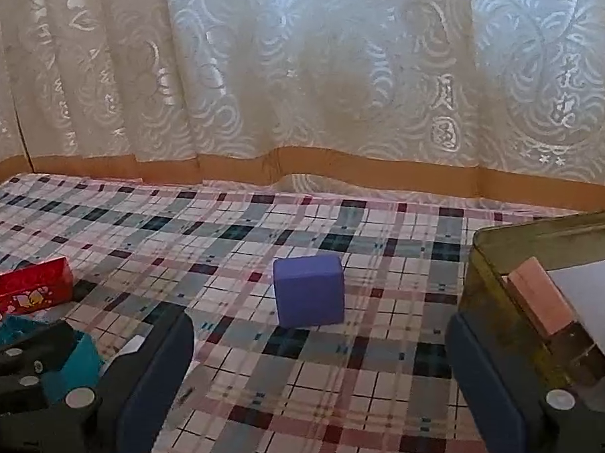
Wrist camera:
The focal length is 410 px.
(1) Check whether the width of the purple block at (307, 283) is under 2.6 centimetres. Reply YES or NO.
Solution: NO
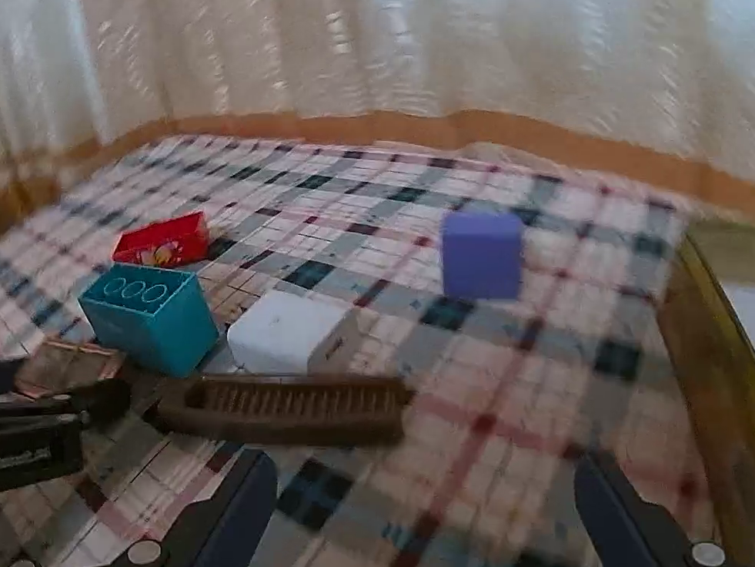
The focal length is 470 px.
(2) Check whether the width of the purple cube at (479, 246) is under 6 centimetres. Reply YES or NO.
Solution: YES
